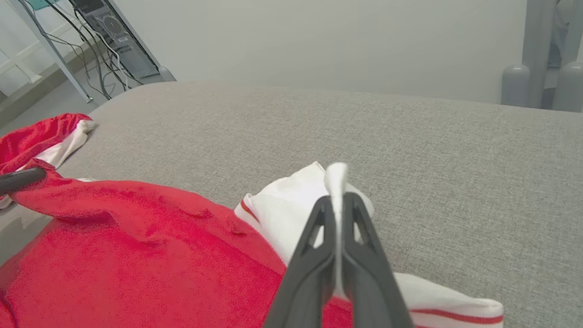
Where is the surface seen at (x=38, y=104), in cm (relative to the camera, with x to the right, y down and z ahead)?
(-150.8, -36.1, 213.5)

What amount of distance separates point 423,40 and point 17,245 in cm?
59.4

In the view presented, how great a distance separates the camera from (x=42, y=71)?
219.9cm

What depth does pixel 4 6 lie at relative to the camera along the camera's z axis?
6.513 ft

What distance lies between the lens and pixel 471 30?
1.517 feet

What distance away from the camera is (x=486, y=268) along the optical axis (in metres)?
0.17

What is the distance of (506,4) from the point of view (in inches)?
16.13

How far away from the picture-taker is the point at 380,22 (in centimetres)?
54.2

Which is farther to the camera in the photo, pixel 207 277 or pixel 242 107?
pixel 242 107

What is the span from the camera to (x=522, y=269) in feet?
0.52

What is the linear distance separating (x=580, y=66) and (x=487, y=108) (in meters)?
0.31

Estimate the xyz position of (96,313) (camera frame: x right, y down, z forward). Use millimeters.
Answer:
(-137, 106, 254)

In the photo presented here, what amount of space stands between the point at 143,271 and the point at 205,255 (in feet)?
0.17

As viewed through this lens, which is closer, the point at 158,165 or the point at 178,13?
the point at 158,165

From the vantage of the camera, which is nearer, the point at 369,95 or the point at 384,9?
the point at 369,95

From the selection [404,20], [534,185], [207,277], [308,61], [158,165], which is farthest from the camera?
[308,61]

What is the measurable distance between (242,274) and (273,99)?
23.0cm

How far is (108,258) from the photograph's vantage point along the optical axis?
11.43 inches

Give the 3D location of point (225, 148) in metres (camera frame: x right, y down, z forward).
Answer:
(-0.065, -0.015, 0.344)

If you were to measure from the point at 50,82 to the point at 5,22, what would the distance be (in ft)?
1.29

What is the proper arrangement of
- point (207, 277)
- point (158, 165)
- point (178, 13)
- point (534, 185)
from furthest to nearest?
point (178, 13) > point (158, 165) > point (207, 277) > point (534, 185)

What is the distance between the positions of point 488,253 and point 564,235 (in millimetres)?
42

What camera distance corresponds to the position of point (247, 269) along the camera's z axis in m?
0.23
